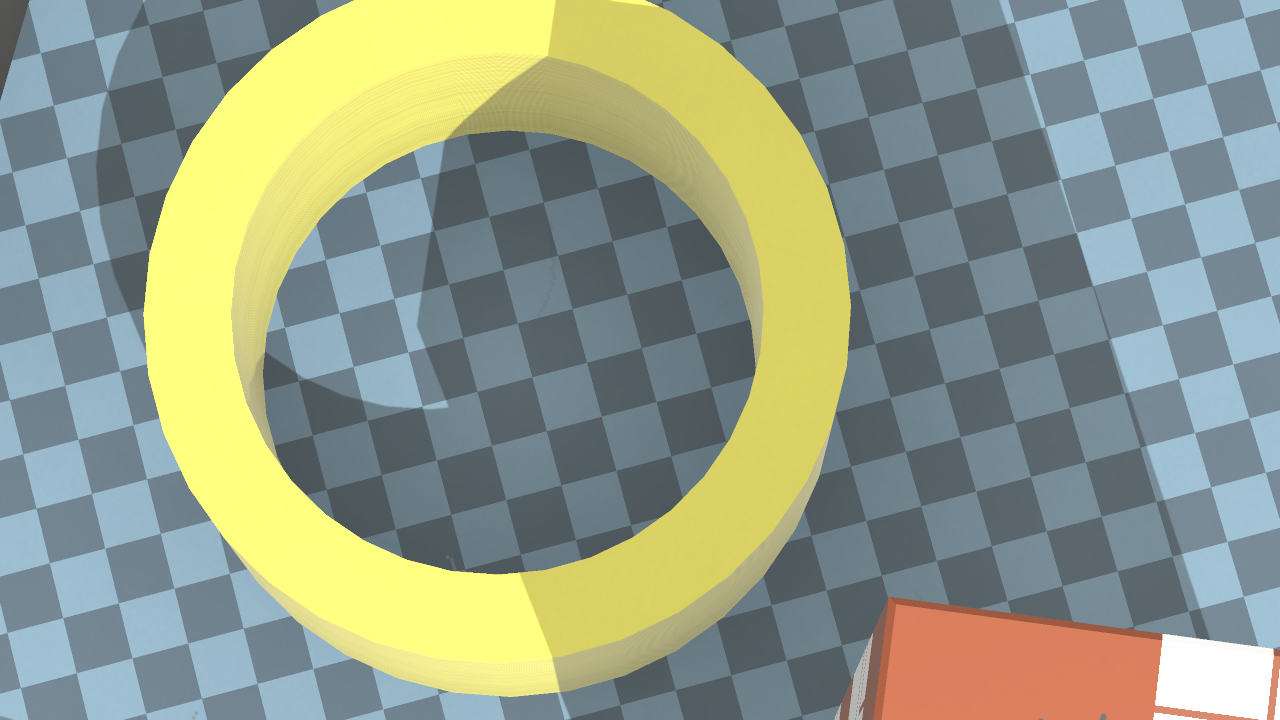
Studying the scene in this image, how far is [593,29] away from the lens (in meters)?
0.588

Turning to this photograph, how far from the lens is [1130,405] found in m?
0.626

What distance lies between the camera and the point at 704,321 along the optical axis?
629mm

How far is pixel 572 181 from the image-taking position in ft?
2.077

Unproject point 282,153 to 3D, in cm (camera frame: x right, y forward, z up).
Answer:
(-5.1, 58.5, 3.0)

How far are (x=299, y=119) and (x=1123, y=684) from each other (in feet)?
0.671

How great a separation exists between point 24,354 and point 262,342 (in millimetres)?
37

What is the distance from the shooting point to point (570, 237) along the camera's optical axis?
63.1cm

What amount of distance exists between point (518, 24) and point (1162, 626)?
0.445 ft

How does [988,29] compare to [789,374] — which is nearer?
[789,374]

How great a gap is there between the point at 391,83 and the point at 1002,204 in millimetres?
102

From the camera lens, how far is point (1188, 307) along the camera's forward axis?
2.063ft

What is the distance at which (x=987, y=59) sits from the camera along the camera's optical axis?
0.636m

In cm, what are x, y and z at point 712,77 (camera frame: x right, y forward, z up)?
(1.0, 58.6, 4.1)

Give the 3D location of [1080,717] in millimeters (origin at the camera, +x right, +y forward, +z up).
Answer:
(45, 419, -37)

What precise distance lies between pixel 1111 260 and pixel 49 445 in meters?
0.166

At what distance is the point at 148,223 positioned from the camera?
63.2 centimetres

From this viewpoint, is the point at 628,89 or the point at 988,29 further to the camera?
the point at 988,29

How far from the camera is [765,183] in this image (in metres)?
0.583

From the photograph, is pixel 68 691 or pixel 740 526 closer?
pixel 740 526

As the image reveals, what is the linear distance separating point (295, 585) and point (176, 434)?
28 mm
